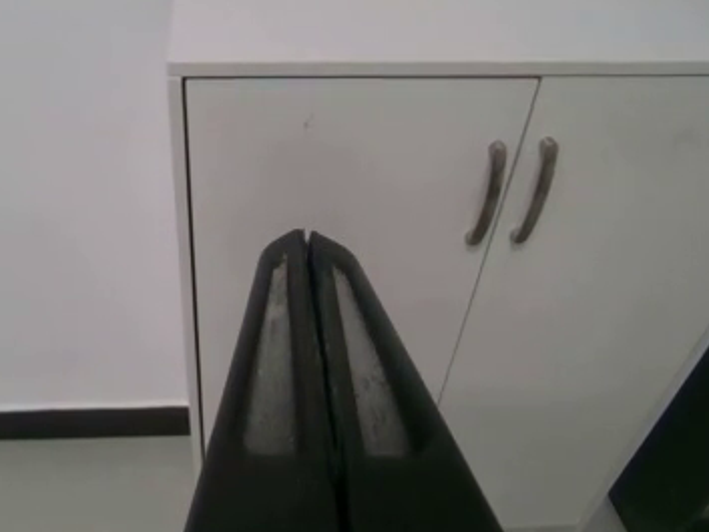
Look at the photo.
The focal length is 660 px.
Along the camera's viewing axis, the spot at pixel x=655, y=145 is 19.8 in out.
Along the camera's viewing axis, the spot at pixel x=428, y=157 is 18.4 in out.
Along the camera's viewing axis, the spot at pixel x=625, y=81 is 18.2 in out.
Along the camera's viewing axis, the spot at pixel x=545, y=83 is 17.8 in out.
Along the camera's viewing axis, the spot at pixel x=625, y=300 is 23.8 in out.
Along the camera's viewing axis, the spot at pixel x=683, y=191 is 21.1 in out.
